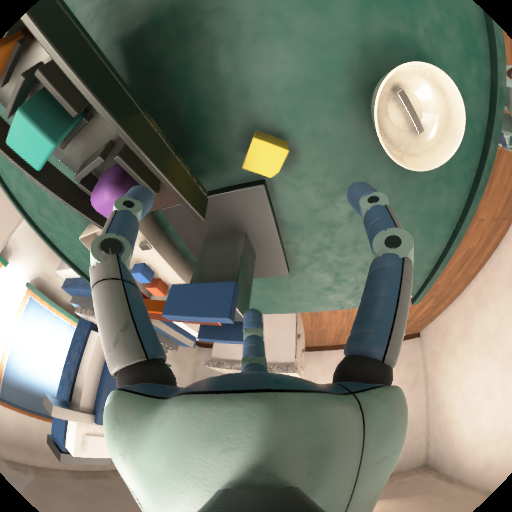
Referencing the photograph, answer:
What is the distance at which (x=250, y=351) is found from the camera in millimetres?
138

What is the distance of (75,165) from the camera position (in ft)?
0.50

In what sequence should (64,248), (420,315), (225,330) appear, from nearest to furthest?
(225,330) < (64,248) < (420,315)

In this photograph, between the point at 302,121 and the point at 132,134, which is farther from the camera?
the point at 302,121

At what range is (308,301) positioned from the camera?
541 millimetres

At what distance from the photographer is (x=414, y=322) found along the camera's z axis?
8.851ft

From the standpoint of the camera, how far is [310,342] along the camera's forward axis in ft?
11.79

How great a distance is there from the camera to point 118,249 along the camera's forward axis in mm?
64

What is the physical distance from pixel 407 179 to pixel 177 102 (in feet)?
1.11

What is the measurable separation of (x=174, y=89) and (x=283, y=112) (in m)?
0.14

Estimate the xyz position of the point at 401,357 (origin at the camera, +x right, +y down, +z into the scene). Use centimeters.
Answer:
(300.1, 209.3, 303.8)

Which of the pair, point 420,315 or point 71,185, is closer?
point 71,185

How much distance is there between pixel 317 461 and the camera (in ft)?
0.06

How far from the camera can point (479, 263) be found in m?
1.36

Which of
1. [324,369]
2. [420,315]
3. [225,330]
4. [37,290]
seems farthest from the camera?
[324,369]

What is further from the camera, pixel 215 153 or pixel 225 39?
pixel 215 153

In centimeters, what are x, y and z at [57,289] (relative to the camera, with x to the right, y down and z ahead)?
(-242.6, 40.9, 159.3)

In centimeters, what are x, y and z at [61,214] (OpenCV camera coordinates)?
(-52.1, -11.1, 35.4)

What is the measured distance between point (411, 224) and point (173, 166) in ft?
1.25

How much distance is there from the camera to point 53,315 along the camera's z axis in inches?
57.01

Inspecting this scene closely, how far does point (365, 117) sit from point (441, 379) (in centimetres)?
434.2

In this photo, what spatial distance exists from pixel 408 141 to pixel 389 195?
0.10 m

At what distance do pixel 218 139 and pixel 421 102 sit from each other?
270 millimetres
